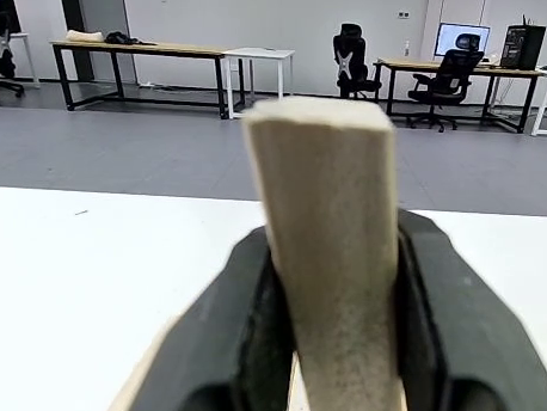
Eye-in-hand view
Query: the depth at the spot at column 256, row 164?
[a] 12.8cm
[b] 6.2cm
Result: b
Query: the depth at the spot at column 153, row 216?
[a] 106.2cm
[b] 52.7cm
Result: b
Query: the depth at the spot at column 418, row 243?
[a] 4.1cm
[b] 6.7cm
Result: b
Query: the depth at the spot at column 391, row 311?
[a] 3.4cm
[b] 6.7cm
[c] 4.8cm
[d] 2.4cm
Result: b
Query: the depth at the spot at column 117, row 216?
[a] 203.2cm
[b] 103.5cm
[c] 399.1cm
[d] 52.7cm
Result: d
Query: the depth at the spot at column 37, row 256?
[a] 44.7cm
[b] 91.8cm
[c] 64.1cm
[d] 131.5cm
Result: a
